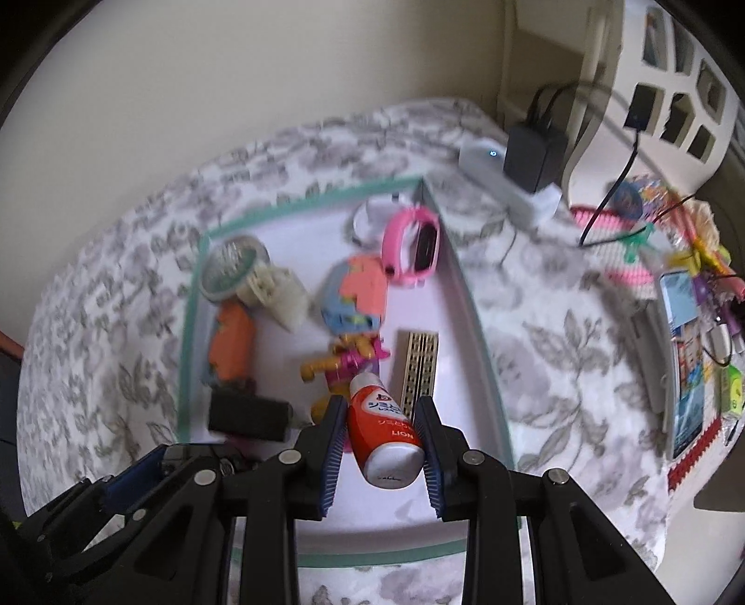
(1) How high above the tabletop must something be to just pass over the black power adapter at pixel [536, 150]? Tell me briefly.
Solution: It reaches 9.4 centimeters.
